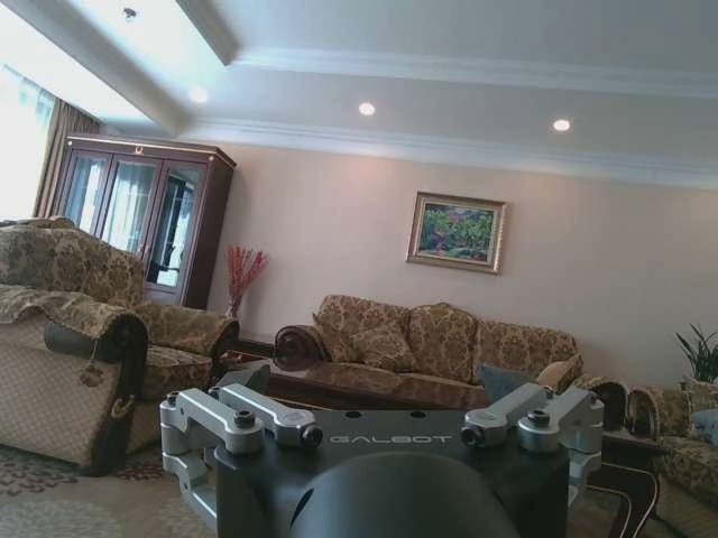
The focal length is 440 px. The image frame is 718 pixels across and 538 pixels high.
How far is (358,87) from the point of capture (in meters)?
3.387

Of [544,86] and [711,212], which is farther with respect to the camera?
[711,212]

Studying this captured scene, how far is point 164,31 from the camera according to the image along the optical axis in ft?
10.045

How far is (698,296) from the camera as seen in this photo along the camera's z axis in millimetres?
3503

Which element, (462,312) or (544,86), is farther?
(462,312)

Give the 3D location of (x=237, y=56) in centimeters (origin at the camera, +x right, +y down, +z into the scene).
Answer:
(-87.5, -163.1, 330.9)

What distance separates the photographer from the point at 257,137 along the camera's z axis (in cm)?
432.7

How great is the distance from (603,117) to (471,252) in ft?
4.650

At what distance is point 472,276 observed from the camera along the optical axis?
3.827 meters

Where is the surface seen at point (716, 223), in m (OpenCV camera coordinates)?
(2.973, -0.395, 3.564)

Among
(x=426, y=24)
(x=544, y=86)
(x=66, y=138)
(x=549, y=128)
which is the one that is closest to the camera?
(x=426, y=24)

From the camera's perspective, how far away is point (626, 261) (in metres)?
3.634

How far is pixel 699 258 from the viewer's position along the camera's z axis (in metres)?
3.544

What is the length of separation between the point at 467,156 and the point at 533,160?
57.4 centimetres

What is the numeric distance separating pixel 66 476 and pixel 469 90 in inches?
127.85

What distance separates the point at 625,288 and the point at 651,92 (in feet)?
5.099

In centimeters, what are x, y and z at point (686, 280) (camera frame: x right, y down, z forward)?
(270.6, 7.3, 353.8)

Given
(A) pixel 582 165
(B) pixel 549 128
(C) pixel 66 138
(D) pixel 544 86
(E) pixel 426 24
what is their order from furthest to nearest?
(C) pixel 66 138 > (A) pixel 582 165 > (B) pixel 549 128 > (D) pixel 544 86 > (E) pixel 426 24

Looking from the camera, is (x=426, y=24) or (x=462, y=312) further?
(x=462, y=312)

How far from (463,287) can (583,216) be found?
1.185 metres

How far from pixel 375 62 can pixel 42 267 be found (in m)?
2.440

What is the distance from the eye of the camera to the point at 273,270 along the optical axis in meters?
4.116

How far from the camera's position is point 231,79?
356.7 cm
